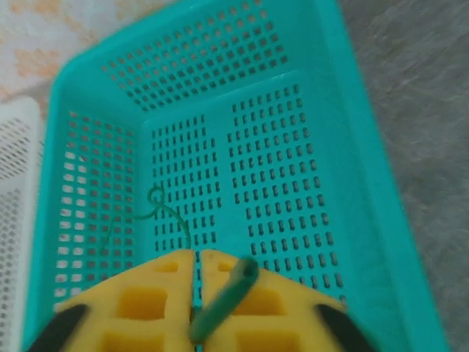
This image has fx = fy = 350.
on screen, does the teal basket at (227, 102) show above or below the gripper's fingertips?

In the image, the teal basket at (227, 102) is above the gripper's fingertips.

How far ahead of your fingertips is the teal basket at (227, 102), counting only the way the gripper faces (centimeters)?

That'd be 26.7cm.

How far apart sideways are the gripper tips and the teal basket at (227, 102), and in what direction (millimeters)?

Maybe 27mm to the right.

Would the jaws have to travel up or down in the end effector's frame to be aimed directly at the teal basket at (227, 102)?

It's down.

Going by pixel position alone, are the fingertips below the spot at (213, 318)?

No.

